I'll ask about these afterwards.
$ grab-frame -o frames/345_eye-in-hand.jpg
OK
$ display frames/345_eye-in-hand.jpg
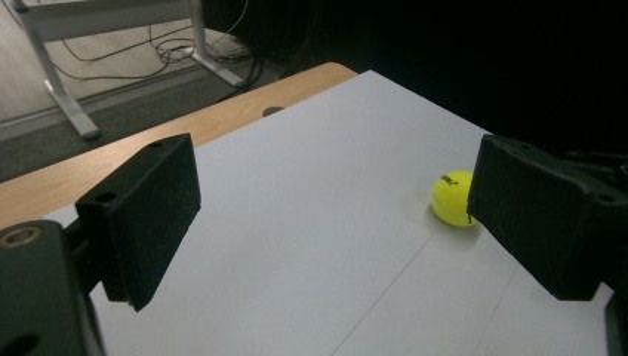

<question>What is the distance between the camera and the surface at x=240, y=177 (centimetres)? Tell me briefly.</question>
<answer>The depth at the surface at x=240, y=177 is 40.9 cm.</answer>
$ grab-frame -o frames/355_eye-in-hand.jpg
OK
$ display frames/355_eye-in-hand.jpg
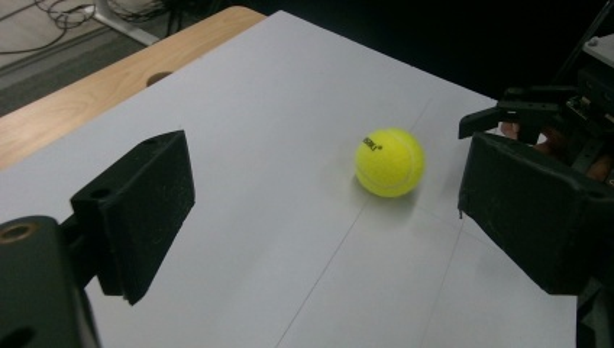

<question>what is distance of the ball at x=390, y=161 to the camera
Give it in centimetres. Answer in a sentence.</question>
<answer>The distance from the camera to the ball at x=390, y=161 is 28.1 cm.</answer>
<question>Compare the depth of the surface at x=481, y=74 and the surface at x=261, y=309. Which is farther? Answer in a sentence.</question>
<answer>Between the surface at x=481, y=74 and the surface at x=261, y=309, the object deeper in the scene is the surface at x=481, y=74.</answer>
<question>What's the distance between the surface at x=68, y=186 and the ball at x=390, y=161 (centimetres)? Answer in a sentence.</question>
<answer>The Euclidean distance from the surface at x=68, y=186 to the ball at x=390, y=161 measures 29.7 cm.</answer>
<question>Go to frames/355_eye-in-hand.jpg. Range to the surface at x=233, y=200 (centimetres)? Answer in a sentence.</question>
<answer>From the look of it, the surface at x=233, y=200 is 30.2 cm from the camera.</answer>
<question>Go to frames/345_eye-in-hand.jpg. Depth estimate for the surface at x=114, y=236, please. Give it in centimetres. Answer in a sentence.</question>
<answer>The distance from the camera to the surface at x=114, y=236 is 6.1 cm.</answer>
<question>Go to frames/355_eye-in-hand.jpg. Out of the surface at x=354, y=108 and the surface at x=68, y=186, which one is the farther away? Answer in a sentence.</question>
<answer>Ranking the surface at x=354, y=108 and the surface at x=68, y=186 by depth, the farther comes out as the surface at x=354, y=108.</answer>
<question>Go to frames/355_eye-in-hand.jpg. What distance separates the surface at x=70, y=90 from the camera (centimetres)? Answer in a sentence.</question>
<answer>From the look of it, the surface at x=70, y=90 is 39.9 cm from the camera.</answer>
